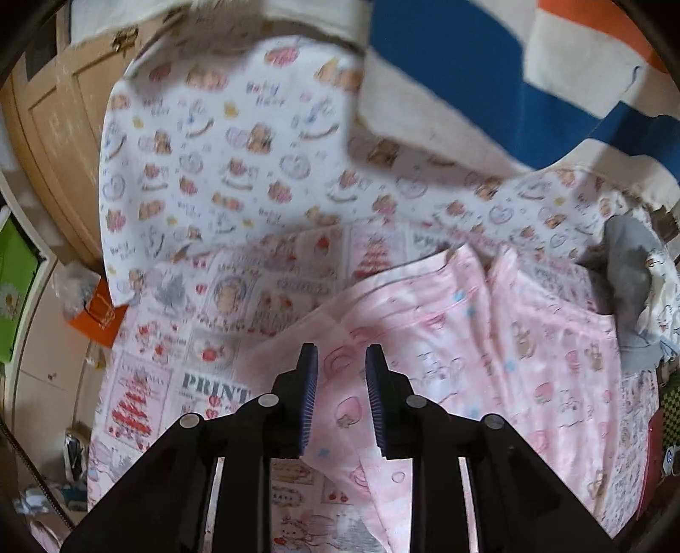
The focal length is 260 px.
Q: How far off is the pink pants at pixel (488, 340) from whoever took this picture? No need to be exact.
A: 19 centimeters
Q: Depth-wise, the point at (477, 295) or the point at (294, 255): which comes first?
A: The point at (477, 295)
Q: Depth reading at the point at (297, 134)? No need to be exact.
A: 22 centimeters
Q: The point at (198, 123) is it farther from camera than the point at (450, 137)? Return a boolean.
A: True
Q: In this image, is the point at (211, 255) over 9 centimeters away from the camera? Return a boolean.
A: True
Q: If I'm looking through this camera, how far away is the point at (535, 179)? No need to be exact.
A: 22 centimeters
Q: What's the as-the-crow-flies distance from the pink pants at pixel (488, 340) to the point at (297, 134)? No need to be exact.
A: 26 centimeters
